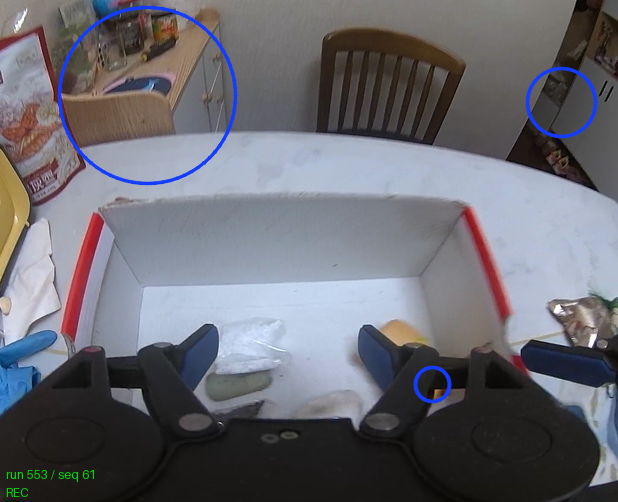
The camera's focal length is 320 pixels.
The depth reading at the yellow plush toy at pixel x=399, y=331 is 9.0 inches.
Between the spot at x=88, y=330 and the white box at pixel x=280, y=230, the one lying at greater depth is the white box at pixel x=280, y=230.
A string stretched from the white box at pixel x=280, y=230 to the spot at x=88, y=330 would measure 6.0 inches.
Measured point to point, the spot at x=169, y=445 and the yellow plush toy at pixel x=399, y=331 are 8.0 inches apart.
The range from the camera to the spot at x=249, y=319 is 9.8 inches.
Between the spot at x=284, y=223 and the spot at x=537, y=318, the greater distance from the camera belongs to the spot at x=537, y=318.
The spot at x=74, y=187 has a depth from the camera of 13.2 inches.
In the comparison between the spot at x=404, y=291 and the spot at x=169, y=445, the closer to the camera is the spot at x=169, y=445.
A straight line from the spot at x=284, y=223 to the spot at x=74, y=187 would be 12.7 inches long.
